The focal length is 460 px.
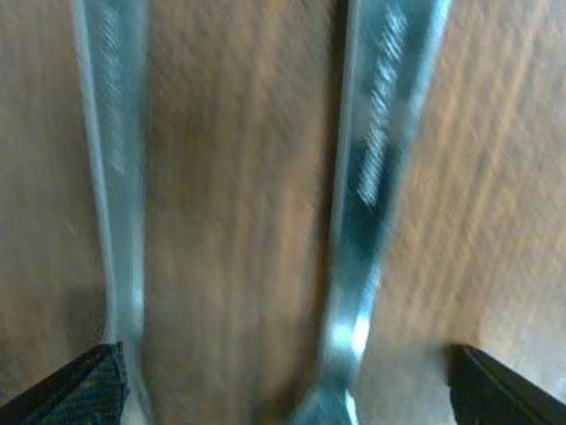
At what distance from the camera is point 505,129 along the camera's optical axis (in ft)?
0.246

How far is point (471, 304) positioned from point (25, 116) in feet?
0.332

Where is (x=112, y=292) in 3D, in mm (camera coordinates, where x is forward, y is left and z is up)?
(111, 41, -20)

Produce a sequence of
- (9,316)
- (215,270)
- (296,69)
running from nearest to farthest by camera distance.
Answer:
(296,69) < (215,270) < (9,316)

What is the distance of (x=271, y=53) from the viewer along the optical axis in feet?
0.263

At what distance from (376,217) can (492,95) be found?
0.029 metres

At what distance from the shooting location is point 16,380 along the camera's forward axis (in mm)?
134

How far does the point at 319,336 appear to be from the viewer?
100mm

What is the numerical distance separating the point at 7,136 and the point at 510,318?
0.114m

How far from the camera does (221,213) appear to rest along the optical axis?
0.312 ft

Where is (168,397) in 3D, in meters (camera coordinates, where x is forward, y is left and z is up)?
(0.120, 0.030, -0.049)

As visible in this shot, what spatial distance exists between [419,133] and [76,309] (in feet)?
0.309

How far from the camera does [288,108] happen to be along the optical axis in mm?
83

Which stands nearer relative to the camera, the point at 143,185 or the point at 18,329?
the point at 143,185

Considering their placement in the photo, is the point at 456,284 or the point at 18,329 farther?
the point at 18,329

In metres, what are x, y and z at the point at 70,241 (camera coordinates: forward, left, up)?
(0.109, 0.051, -0.007)

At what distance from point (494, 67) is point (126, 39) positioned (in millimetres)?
66

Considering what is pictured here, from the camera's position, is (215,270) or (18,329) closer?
(215,270)

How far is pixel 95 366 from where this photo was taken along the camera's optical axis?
8.2cm

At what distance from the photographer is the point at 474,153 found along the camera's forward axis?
7.8cm

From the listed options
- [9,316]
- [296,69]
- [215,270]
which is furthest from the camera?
[9,316]

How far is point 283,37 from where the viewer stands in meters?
0.079

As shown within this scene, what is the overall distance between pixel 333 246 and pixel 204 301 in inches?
1.34
